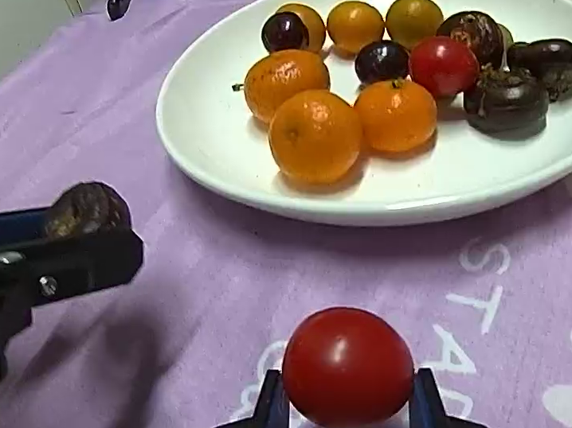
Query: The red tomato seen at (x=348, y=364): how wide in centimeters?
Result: 3.0 centimeters or so.
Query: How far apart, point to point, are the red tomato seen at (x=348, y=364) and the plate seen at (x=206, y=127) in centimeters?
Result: They're about 19.1 centimeters apart.
